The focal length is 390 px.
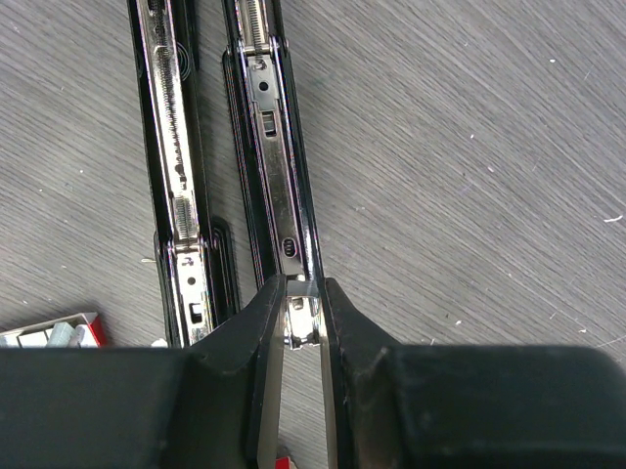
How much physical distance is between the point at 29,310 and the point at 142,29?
147 mm

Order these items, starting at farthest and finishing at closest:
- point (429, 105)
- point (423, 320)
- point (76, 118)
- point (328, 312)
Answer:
point (423, 320)
point (429, 105)
point (76, 118)
point (328, 312)

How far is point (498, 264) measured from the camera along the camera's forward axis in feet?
0.736

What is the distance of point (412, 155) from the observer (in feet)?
0.667

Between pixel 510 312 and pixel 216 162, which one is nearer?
pixel 216 162

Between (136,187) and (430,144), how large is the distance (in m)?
0.152

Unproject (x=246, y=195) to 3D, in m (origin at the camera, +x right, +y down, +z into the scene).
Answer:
(-0.029, -0.020, 0.180)

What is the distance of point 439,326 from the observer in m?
0.228

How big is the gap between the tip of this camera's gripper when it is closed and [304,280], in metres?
0.028

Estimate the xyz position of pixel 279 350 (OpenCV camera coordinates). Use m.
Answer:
(-0.008, 0.031, 0.107)

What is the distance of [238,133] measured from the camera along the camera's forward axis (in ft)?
0.573

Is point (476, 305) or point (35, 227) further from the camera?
point (476, 305)

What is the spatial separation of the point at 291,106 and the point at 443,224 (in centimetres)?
10.8

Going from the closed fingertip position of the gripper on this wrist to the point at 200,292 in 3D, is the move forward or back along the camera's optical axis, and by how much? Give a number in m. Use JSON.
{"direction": "forward", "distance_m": 0.024}

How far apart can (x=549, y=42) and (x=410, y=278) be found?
0.145m

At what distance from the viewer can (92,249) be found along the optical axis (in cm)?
19.1

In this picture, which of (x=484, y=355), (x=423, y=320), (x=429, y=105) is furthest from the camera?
(x=423, y=320)

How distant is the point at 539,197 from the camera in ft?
0.717

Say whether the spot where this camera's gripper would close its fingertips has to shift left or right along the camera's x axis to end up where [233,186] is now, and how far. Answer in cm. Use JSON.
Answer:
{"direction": "left", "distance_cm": 3.5}

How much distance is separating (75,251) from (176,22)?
0.118 metres

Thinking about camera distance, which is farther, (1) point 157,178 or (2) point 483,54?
(2) point 483,54

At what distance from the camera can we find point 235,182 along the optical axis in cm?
19.3

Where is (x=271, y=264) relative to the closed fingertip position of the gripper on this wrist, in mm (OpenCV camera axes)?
(-15, -6, 29)

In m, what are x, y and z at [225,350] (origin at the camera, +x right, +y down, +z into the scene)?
(-0.017, 0.023, 0.078)

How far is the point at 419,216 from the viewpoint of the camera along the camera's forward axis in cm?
21.1

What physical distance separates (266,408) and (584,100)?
0.237 m

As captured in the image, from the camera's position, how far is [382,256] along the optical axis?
0.213m
